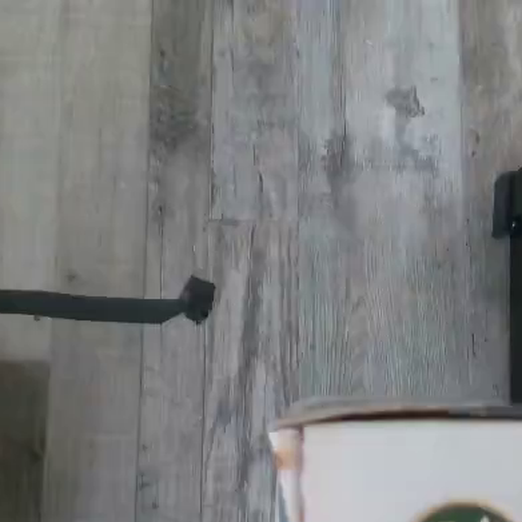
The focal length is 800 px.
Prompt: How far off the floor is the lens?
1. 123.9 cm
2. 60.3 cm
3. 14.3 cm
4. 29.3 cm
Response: 2. 60.3 cm

